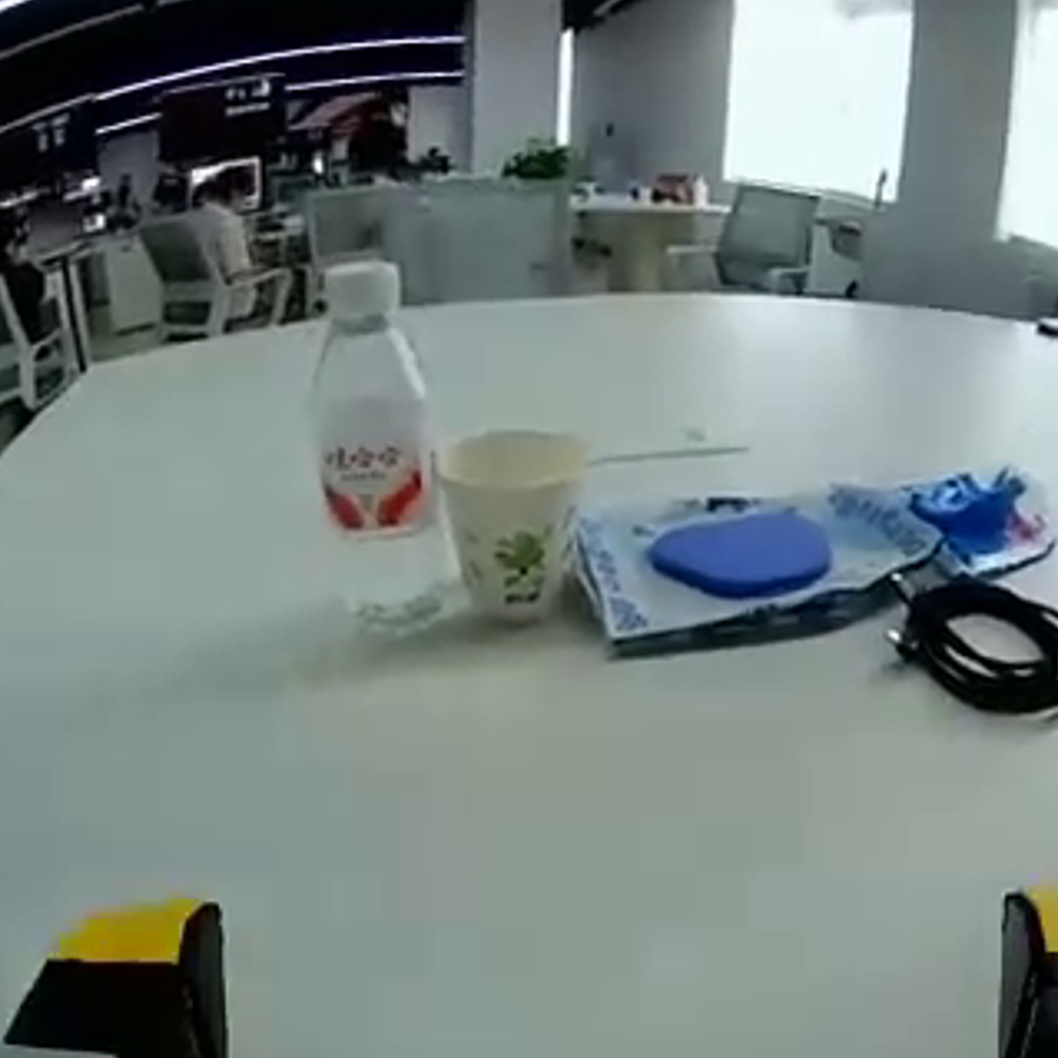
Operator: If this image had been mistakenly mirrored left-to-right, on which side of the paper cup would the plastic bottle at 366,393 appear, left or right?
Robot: Right
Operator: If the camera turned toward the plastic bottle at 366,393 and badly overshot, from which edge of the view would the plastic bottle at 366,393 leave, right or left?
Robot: Right
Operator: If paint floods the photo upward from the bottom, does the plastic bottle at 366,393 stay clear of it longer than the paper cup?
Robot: Yes
